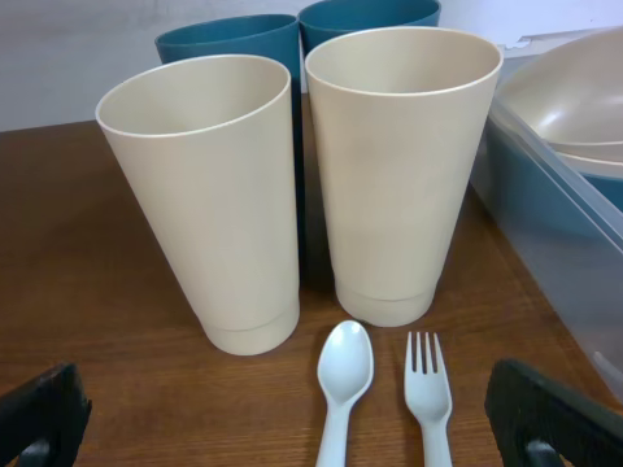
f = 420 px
Along the camera's viewing axis, the point at x=419, y=423 is 23.5 centimetres out.
Along the camera's viewing axis, the point at x=236, y=254 is 20.9 centimetres out.
Along the camera's viewing axis, the point at x=371, y=335 is 28.1 centimetres out.
Along the camera's viewing axis, the point at x=85, y=203 is 43.3 centimetres out.
Along the camera's viewing axis, the point at x=101, y=269 is 35.1 centimetres out.
Along the camera's viewing axis, the point at x=21, y=282 is 34.8 centimetres out.
From the point at x=419, y=423 to the point at x=101, y=269 it is 27.6 centimetres.
